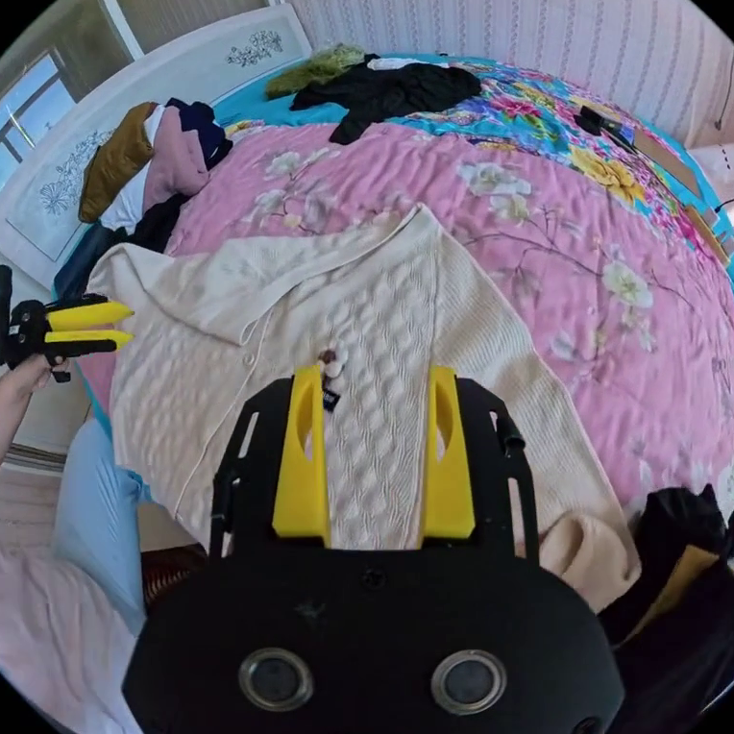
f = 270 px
Let me check the distance from the spot at (217, 416) to the spot at (314, 198). (Unit: millimetres) Digits only.
Answer: 365
For this image, determine the depth of the spot at (314, 198). (Unit: millimetres) Digits only.
Answer: 396
In this image, is the spot at (430, 246) over 150 mm away from the camera?
Answer: Yes
Looking at this photo, is the spot at (501, 179) farther from the camera than the spot at (217, 416)?
Answer: Yes
Estimate the camera's range to the spot at (594, 491). (Unit: millimetres) Digits only.
Answer: 197
How much greater is the camera distance to the spot at (207, 343) than to the spot at (283, 477)? (Unit: millimetres) Digits only.
Answer: 261
The spot at (594, 491) from the spot at (283, 477), distance? (Unit: millimetres) Digits only.
Answer: 298
